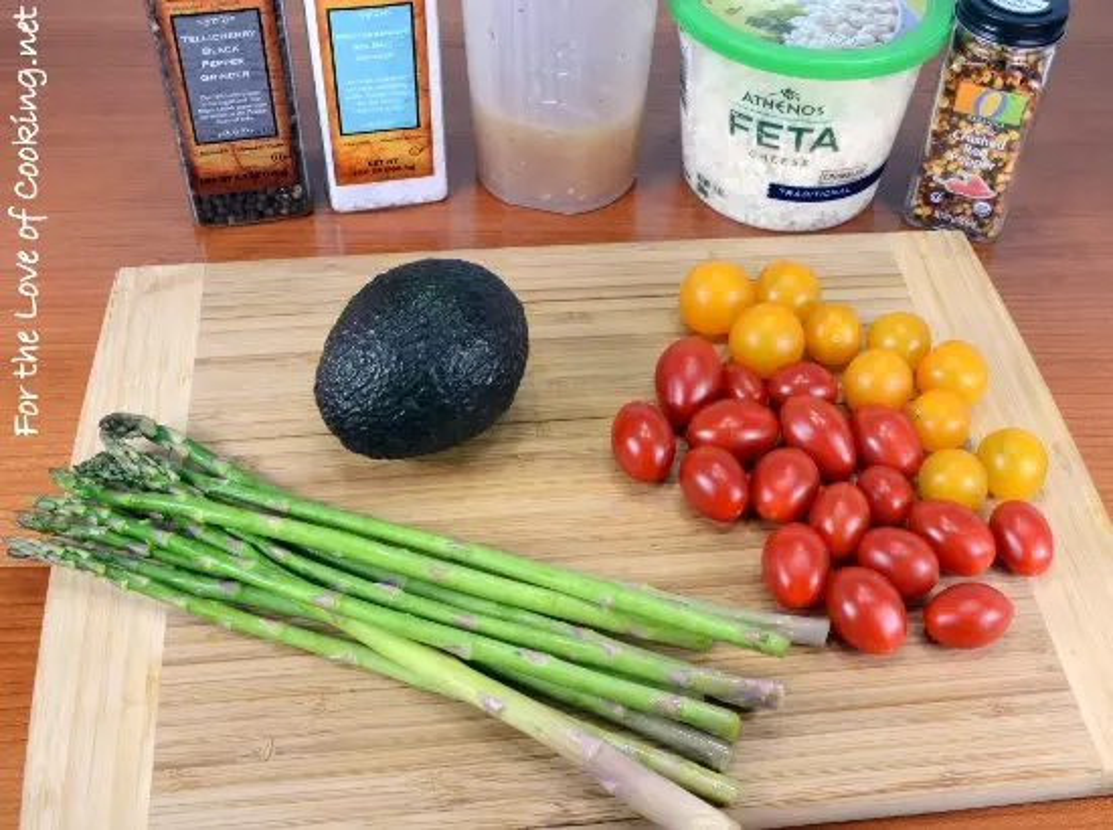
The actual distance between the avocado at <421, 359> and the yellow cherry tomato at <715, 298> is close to 6 inches.
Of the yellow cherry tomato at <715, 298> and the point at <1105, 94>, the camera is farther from the point at <1105, 94>.
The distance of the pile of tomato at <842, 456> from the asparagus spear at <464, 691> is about 7 inches.
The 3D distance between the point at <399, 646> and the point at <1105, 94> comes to 21 inches.
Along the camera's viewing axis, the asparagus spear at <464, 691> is 27 inches out.
